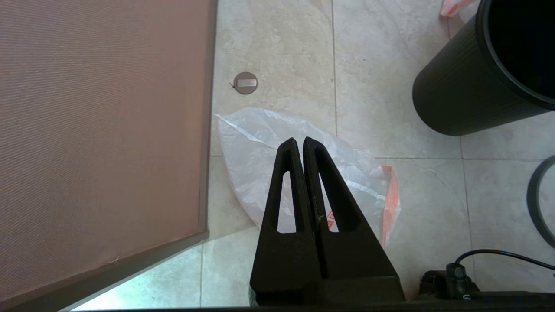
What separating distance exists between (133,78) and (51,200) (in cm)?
17.3

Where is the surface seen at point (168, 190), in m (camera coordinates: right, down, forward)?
(-0.165, 0.049, 0.434)

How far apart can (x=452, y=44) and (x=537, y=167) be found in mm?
416

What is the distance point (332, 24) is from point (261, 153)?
1.462 feet

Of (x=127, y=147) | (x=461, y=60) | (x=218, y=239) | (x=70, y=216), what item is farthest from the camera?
(x=218, y=239)

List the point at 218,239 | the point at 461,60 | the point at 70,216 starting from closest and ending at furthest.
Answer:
the point at 70,216, the point at 461,60, the point at 218,239

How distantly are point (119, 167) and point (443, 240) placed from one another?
67.5cm

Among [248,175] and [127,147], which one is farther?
[248,175]

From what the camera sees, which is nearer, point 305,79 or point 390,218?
point 390,218

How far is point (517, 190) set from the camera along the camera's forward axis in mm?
670

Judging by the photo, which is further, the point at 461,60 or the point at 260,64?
the point at 260,64

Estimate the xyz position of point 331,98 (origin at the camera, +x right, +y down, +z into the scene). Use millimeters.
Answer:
(135, -151, 707)

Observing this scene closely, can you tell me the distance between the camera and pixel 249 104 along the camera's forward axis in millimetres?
694

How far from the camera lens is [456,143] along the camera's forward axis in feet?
2.264

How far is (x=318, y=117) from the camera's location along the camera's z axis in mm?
695

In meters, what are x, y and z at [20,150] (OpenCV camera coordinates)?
(-0.183, -0.006, 0.202)

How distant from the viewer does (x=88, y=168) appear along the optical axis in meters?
0.266

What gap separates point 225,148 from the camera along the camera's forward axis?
493 millimetres

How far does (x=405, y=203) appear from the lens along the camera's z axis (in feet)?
2.170

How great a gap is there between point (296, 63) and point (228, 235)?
0.453 metres

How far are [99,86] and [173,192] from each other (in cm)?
21.3

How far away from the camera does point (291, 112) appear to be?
2.280 ft

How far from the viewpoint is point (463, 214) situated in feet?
2.161
